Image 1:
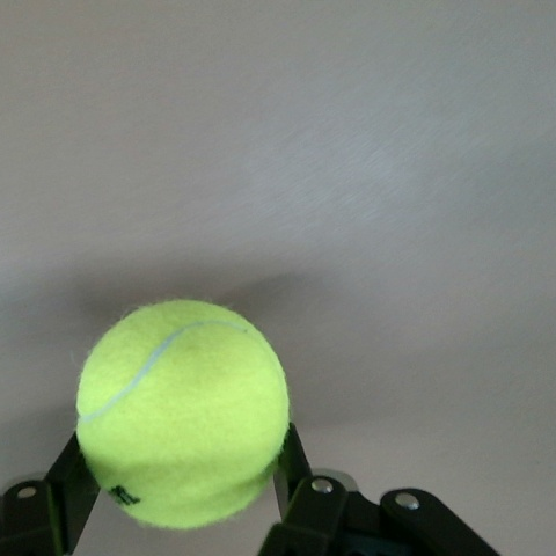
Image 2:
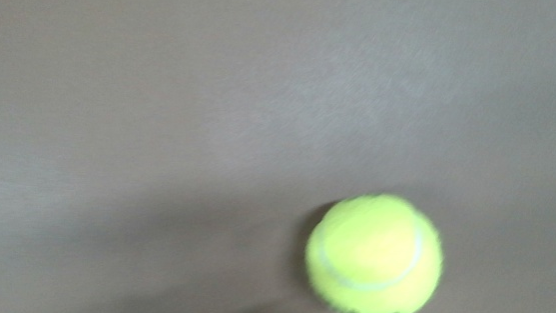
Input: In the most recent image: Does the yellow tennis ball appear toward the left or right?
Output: right
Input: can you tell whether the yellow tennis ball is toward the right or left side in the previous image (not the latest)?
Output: left
